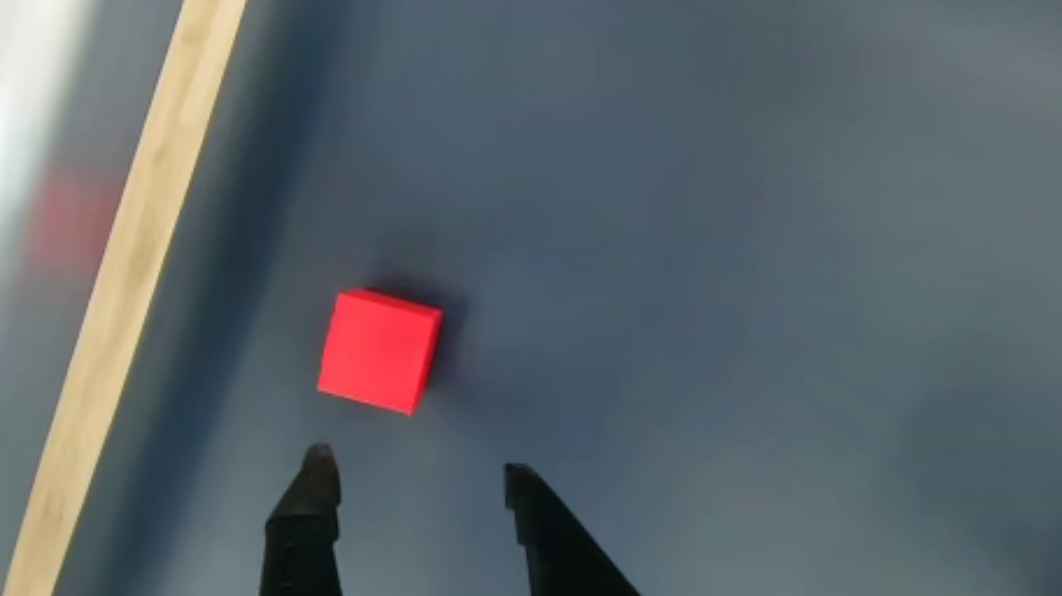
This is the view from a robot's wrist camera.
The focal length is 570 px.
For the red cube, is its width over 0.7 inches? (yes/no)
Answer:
yes
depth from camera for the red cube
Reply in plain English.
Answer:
Estimated at 6.9 inches.
